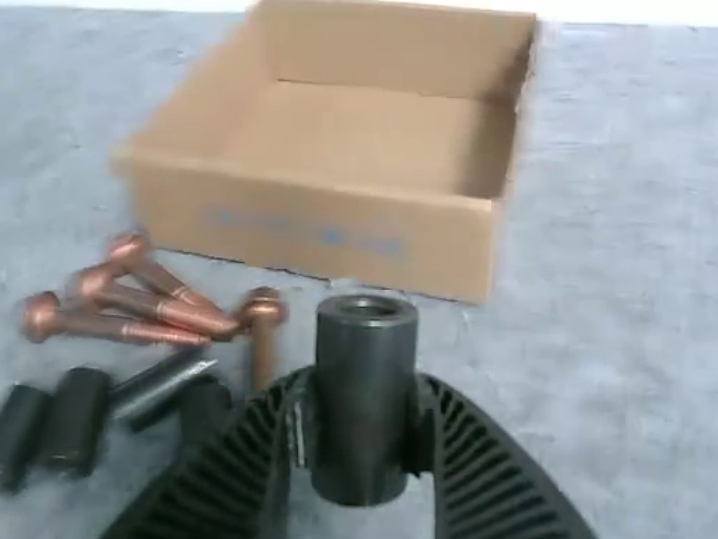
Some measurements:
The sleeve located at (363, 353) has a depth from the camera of 4.5 inches.
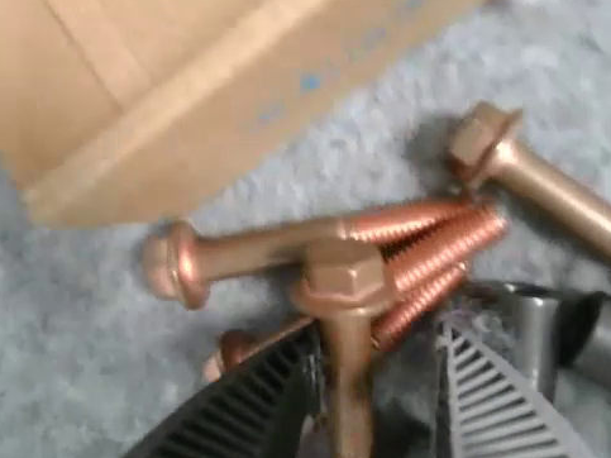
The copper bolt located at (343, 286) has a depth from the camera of 4.1 inches.
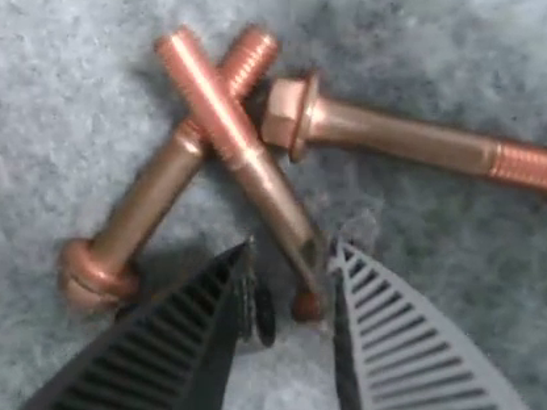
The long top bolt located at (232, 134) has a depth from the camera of 4.8 inches.
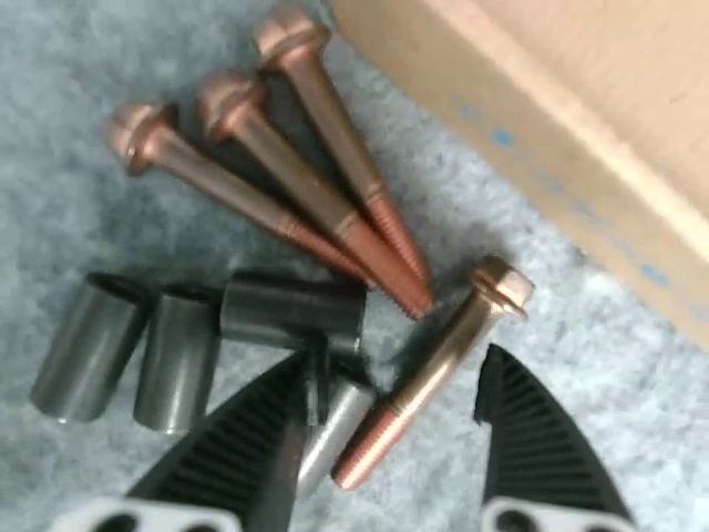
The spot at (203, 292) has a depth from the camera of 5.1 inches.
